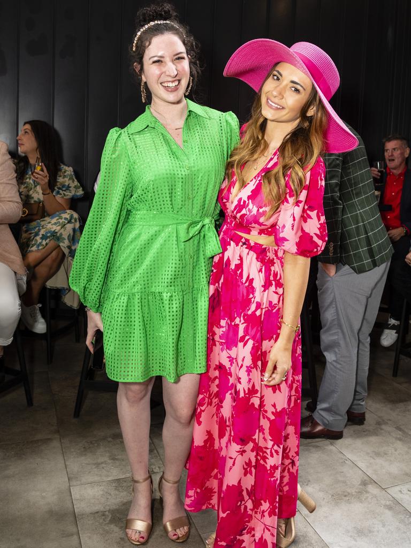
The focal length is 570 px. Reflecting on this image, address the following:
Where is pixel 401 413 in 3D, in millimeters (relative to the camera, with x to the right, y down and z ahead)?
(998, 714, 2887)

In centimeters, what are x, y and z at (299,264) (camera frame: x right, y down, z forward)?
(26, -3, 159)

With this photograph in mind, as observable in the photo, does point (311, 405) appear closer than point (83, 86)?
Yes

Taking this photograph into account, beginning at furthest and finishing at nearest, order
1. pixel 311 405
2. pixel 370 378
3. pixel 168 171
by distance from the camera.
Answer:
pixel 370 378, pixel 311 405, pixel 168 171

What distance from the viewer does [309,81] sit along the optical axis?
62.3 inches

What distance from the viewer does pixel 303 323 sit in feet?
9.17

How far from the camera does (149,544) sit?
182 cm

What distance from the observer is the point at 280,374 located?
1.63 m

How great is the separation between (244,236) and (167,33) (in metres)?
0.63

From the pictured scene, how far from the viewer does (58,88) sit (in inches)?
174

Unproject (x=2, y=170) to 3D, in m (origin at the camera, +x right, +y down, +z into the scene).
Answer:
(-0.97, -0.50, 2.71)

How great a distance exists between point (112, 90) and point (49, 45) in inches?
22.3

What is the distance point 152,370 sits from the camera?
5.68ft

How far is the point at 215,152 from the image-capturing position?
170cm

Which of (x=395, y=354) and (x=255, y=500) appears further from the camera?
(x=395, y=354)

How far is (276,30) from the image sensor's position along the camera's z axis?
480 centimetres

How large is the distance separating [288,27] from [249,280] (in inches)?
153

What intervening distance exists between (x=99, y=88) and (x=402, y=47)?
2.68m

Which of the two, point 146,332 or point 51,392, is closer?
point 146,332

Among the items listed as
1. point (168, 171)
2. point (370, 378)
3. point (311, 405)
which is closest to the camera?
point (168, 171)

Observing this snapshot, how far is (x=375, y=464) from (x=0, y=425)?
1.70 metres

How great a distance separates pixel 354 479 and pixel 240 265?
1.14m

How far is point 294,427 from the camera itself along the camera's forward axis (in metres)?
1.76
